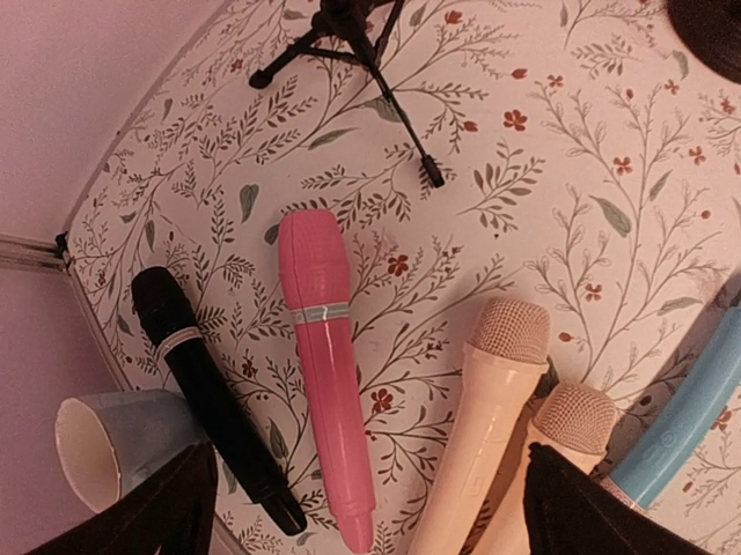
<question>If the cup and the blue microphone at [665, 448] were swept leftward together in the camera's view, which of the blue microphone at [665, 448] or the cup would be at the back, liable to be bumped from behind?</question>
<answer>The blue microphone</answer>
<question>If this photo were turned upside down, would the blue microphone at [665, 448] show up to the right or left of the black mic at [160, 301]?</question>
<answer>Left</answer>
<question>If a horizontal line swept down the image from its top edge, which would it touch first, the pink microphone at [315, 266] or the cup?</question>
<answer>The pink microphone</answer>
<question>If the black mic were moved farther out on its current side of the gripper, which way would it go in the image, right or left?</question>
<answer>Left</answer>
<question>To turn away from the cup, should the wrist camera pan left or right?</question>
<answer>Right</answer>
